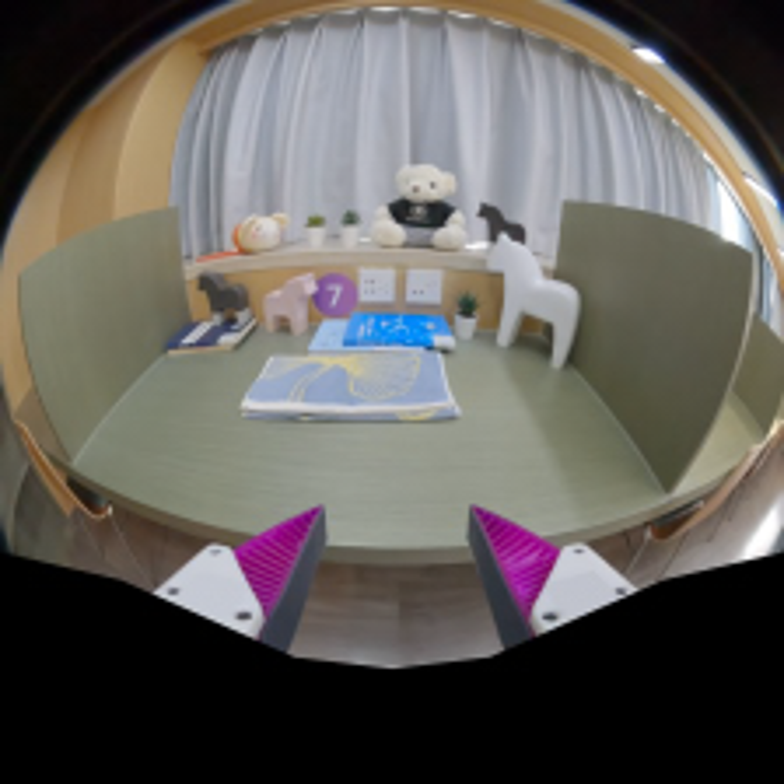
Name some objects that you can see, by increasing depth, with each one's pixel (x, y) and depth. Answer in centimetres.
- white horse figurine: [526, 288], 60.3 cm
- blue book: [197, 337], 65.6 cm
- black horse figurine: [225, 299], 67.2 cm
- pink horse figurine: [288, 302], 67.8 cm
- white teddy bear: [260, 232], 69.1 cm
- black horse figurine: [491, 215], 69.7 cm
- blue book: [365, 327], 69.8 cm
- white teddy bear: [421, 218], 70.3 cm
- small potted plant: [467, 316], 72.7 cm
- white wall socket: [376, 285], 72.8 cm
- white wall socket: [421, 285], 72.8 cm
- small potted plant: [351, 222], 72.9 cm
- purple round sign: [337, 295], 74.7 cm
- small potted plant: [316, 225], 76.4 cm

